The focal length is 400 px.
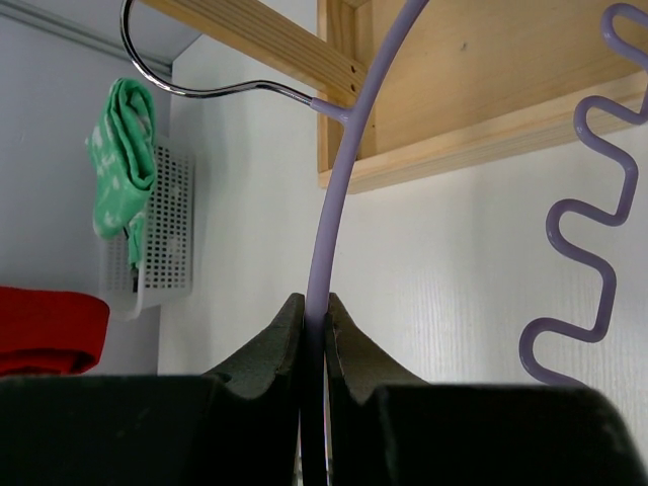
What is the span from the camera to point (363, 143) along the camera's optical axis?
43.8cm

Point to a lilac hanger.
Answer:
(326,204)

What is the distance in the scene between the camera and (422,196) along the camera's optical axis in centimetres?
38.2

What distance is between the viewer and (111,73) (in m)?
0.869

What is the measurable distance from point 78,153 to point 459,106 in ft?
2.601

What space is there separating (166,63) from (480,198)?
0.867 m

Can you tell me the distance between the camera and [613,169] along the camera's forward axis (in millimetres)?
271

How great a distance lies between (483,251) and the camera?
0.334 meters

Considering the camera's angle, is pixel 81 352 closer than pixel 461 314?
No

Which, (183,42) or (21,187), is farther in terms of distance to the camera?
(183,42)

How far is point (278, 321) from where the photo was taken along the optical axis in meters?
0.111

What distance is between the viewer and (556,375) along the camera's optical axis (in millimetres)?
282

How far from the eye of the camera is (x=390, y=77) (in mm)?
418

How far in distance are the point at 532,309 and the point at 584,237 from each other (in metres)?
0.065

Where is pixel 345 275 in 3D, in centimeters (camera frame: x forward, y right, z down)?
(44.8, 2.5, 3.3)

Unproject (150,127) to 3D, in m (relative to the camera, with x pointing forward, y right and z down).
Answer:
(0.609, -0.268, -0.184)

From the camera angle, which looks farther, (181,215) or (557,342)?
(181,215)

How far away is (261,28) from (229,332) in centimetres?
43.5
